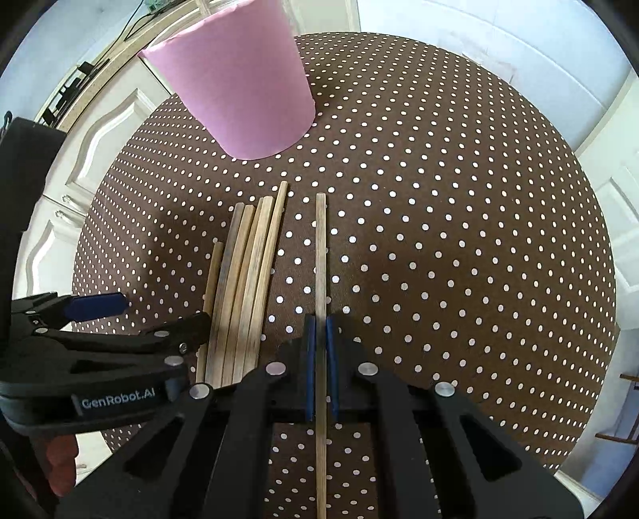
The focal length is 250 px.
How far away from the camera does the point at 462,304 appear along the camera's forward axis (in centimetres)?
10.6

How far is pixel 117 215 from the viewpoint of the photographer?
0.574 feet

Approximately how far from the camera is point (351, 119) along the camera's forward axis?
146 mm

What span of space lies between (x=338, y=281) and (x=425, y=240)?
0.161ft

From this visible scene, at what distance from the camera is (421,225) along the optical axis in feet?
0.392

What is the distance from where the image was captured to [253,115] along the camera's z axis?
11.9cm

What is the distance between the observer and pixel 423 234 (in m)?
0.118

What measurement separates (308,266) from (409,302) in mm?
53

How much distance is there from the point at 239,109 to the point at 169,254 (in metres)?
0.104

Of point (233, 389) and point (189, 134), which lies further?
point (189, 134)

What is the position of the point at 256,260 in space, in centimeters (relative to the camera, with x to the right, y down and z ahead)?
(-3.1, 0.0, 11.8)

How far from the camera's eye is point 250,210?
13.9 cm

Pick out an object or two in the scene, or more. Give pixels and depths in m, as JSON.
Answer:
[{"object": "pink cup", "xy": [239, 88], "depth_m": 0.098}, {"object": "brown polka-dot cloth", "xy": [439, 239], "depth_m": 0.116}, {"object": "single chopstick", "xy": [320, 248], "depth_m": 0.124}]

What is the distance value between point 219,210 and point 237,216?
0.056 feet

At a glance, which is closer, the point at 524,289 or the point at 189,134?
the point at 524,289

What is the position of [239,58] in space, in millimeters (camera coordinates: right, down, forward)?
(-38, -95, 82)

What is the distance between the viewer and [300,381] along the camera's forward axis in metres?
0.072

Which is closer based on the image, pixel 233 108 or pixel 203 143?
pixel 233 108
